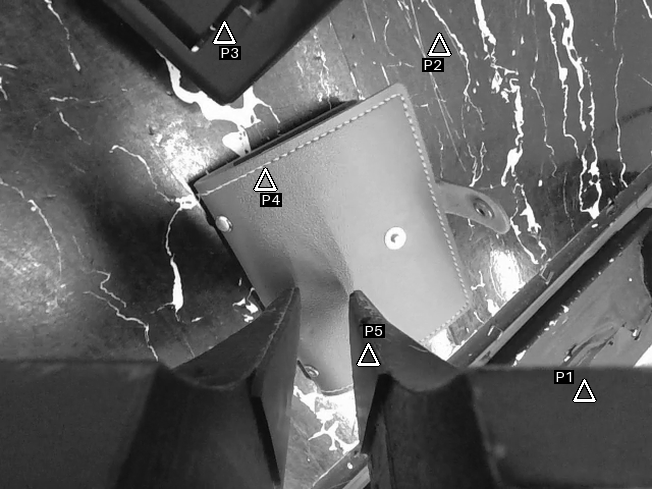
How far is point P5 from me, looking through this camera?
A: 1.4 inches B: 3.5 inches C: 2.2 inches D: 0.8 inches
B: 3.5 inches

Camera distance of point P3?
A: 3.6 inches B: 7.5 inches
A: 3.6 inches

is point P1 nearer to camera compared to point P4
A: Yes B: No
A: Yes

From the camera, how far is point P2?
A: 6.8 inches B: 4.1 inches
A: 6.8 inches

